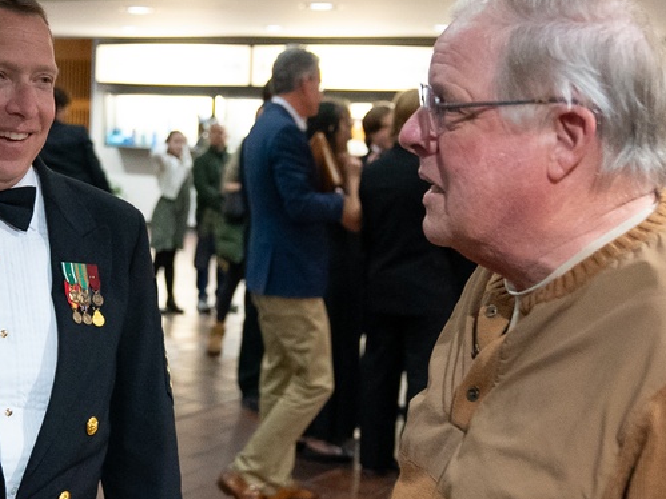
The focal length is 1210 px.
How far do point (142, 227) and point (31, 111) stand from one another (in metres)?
0.31

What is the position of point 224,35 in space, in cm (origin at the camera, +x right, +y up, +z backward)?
(-142, 279, -1587)

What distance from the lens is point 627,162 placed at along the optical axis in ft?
3.99

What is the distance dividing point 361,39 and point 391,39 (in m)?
0.38

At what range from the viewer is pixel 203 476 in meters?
5.53

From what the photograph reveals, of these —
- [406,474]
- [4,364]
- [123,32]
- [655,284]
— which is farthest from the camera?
[123,32]

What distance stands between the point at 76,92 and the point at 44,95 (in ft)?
57.5

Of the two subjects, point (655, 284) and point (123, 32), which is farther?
point (123, 32)

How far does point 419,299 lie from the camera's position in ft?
16.9

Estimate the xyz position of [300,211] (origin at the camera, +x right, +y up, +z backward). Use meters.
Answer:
(-0.13, 0.15, -4.90)

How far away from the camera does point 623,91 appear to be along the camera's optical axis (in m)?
1.20

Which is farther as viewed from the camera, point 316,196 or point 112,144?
point 112,144

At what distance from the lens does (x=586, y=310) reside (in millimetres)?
1162

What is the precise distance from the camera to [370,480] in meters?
5.63

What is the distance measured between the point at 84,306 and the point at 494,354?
725mm

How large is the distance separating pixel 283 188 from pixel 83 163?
1.60 m

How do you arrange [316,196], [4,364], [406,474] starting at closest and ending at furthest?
[406,474], [4,364], [316,196]

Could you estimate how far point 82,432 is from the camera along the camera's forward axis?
5.61 ft

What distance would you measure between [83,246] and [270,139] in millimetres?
3225

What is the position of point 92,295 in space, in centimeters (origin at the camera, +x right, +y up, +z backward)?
(-36, -7, -177)

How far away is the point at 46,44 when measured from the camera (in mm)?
1759

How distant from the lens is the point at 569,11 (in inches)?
47.5

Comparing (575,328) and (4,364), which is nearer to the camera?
(575,328)
